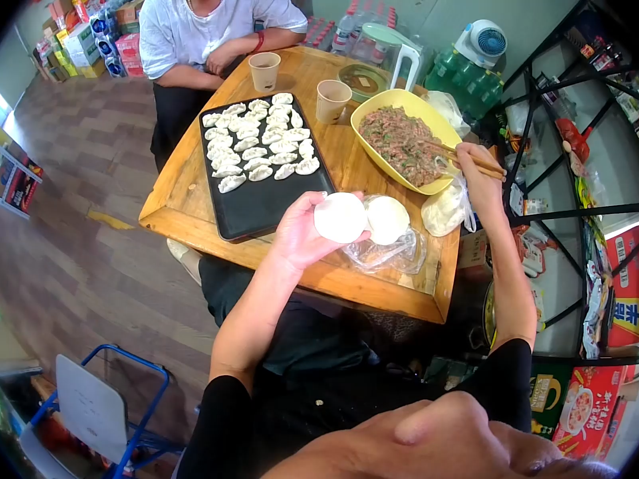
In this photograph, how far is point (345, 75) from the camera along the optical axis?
1.813ft

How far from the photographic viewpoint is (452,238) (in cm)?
50.0

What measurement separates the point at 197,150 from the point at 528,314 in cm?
69.6

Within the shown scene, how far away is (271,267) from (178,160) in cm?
32.5

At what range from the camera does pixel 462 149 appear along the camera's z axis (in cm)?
32.2

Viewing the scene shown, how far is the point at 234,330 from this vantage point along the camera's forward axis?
1.128 ft

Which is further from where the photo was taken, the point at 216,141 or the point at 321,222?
the point at 216,141

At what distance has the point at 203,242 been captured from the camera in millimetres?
403

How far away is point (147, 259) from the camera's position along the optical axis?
37.35 inches

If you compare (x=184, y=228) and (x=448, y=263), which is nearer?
(x=184, y=228)

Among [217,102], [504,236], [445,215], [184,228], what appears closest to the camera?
[504,236]

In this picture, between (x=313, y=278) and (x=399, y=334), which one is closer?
(x=313, y=278)

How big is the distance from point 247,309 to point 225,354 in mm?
92

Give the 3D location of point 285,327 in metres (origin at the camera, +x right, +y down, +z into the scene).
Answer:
(-0.063, 0.165, 0.435)

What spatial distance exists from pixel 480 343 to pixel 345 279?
792mm

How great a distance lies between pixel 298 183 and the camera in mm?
466

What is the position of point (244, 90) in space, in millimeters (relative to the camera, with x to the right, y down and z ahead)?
(-188, -376, 514)

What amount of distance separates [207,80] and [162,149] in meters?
0.257

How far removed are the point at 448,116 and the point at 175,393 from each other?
4.800ft

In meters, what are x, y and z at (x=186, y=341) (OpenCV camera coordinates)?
(-0.563, 0.430, 0.866)

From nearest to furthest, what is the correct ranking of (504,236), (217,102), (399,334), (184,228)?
(504,236) → (184,228) → (217,102) → (399,334)

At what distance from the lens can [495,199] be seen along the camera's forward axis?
0.288 metres

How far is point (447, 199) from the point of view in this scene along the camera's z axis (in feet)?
1.422
